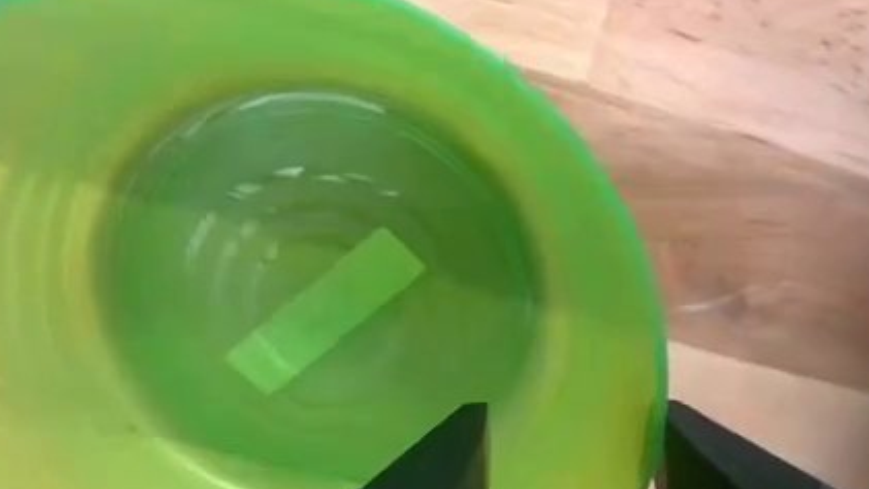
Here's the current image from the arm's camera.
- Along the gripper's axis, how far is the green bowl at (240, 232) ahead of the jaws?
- Approx. 0.028 metres.
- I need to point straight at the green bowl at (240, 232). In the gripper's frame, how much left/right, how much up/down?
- Left: 0.062 metres, up: 0.026 metres.
